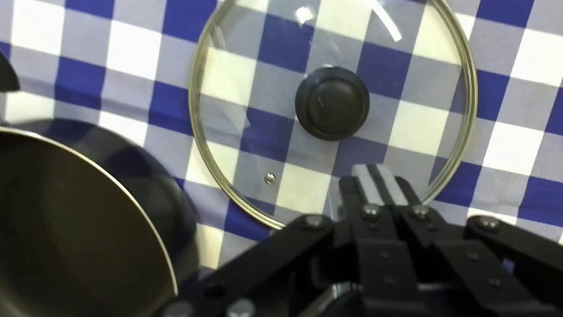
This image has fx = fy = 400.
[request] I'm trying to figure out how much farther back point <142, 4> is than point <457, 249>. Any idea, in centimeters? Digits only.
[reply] 25.5
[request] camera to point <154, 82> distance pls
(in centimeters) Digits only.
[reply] 37.0
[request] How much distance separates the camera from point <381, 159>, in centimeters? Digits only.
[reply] 36.9
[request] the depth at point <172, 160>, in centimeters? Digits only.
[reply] 38.5
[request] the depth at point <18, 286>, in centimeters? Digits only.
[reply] 41.0
